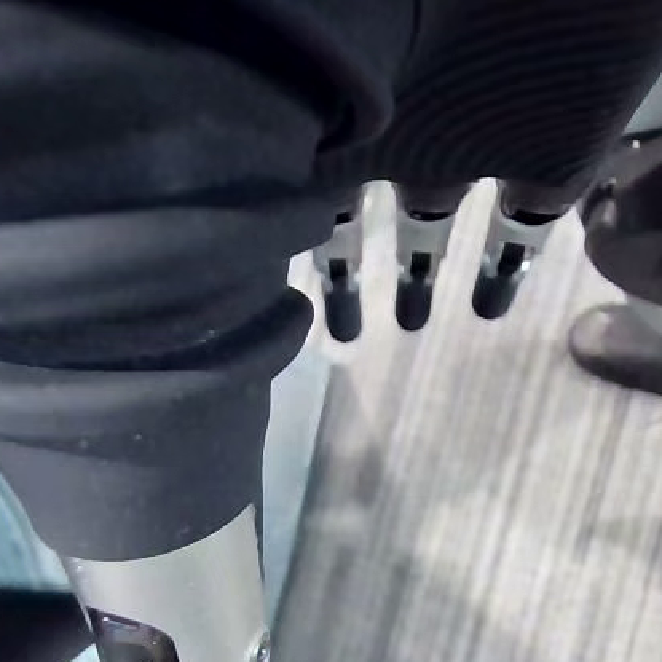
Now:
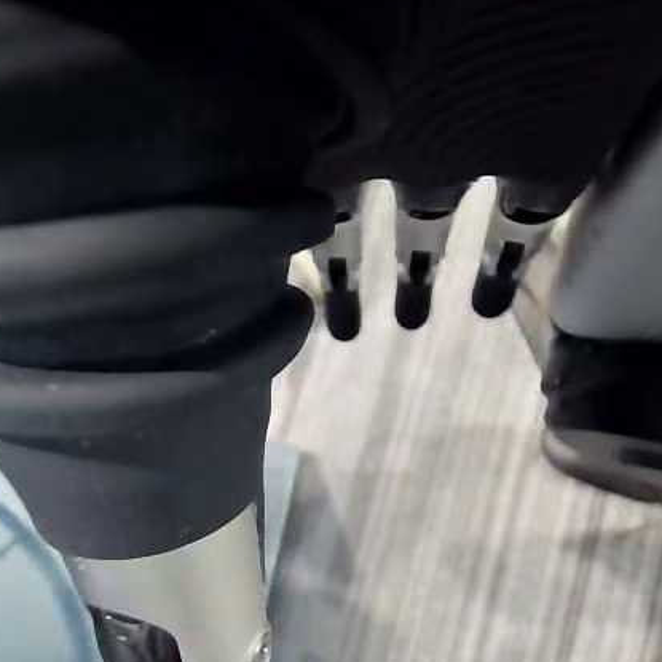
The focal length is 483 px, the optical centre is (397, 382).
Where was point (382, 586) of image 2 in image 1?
[410, 483]
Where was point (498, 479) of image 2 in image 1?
[524, 380]
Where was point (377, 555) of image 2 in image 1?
[405, 456]
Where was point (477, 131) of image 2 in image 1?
on the gripper
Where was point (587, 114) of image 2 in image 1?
on the gripper
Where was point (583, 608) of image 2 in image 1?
[603, 496]
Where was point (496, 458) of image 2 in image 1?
[522, 360]
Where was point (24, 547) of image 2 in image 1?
hidden
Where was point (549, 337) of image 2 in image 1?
hidden
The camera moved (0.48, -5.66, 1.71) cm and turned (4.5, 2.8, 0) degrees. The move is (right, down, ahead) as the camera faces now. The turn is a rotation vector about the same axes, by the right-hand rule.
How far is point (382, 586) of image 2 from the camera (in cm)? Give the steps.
Match in image 1: (410, 483)
Lens distortion: small
Corrected for the turn = (410, 483) rotated by (-4.5, -2.8, 0) degrees = (386, 523)
Shift in y = 523 - 586 = -63 px
Pixels from centre = 523 - 382 = 141 px
Depth = (focal length * move down - pixels from centre * move ahead) / shift = (483 * (-5.66) - 141 * 1.71) / (-63) = (-2733.78 - 241.11) / (-63) = -2974.89 / (-63) = 47.2 cm
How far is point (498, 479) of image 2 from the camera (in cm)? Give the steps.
Match in image 1: (524, 380)
Lens distortion: small
Corrected for the turn = (524, 380) rotated by (-4.5, -2.8, 0) degrees = (499, 418)
Shift in y = 418 - 479 = -61 px
Pixels from centre = 418 - 382 = 36 px
Depth = (focal length * move down - pixels from centre * move ahead) / shift = (483 * (-5.66) - 36 * 1.71) / (-61) = (-2733.78 - 61.56) / (-61) = -2795.34 / (-61) = 45.8 cm
